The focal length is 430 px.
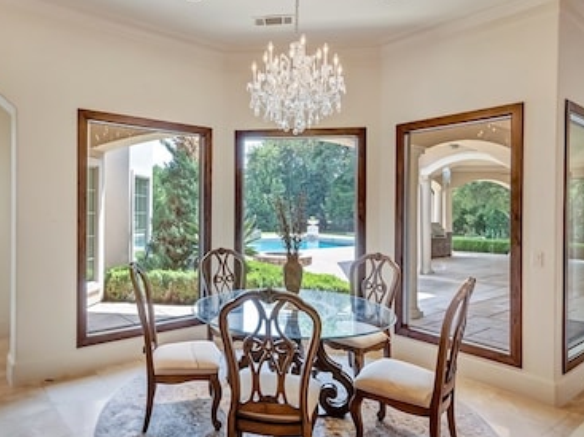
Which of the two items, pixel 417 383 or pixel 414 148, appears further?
pixel 414 148

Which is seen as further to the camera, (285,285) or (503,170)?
(503,170)

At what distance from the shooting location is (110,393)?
134 inches

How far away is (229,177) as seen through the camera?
477 cm

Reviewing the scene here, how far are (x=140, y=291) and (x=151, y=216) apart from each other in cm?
209

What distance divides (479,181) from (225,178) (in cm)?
269

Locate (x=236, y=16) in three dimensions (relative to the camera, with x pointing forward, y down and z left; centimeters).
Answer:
(391, -187, 53)

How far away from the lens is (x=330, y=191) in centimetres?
499

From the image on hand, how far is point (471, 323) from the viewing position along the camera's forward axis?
4712mm

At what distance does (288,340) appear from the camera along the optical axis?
2362 millimetres

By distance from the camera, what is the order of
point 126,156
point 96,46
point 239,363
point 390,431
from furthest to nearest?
point 126,156, point 96,46, point 390,431, point 239,363

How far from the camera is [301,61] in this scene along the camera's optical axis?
312cm

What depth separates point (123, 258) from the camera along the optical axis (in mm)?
4791

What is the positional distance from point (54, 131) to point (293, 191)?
8.46 ft

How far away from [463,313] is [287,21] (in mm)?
2936

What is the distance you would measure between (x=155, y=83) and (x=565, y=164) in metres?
3.70

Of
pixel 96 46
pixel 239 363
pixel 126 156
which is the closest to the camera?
pixel 239 363

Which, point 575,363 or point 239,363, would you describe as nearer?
point 239,363

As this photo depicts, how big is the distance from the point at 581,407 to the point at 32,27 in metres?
5.41

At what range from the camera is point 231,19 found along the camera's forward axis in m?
3.97

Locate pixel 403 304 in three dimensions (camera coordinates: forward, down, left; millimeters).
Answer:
(4698, 879, -1107)

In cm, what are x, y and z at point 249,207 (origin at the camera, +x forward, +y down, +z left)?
(492, -13, 52)

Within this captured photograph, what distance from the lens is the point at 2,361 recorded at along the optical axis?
12.9 ft
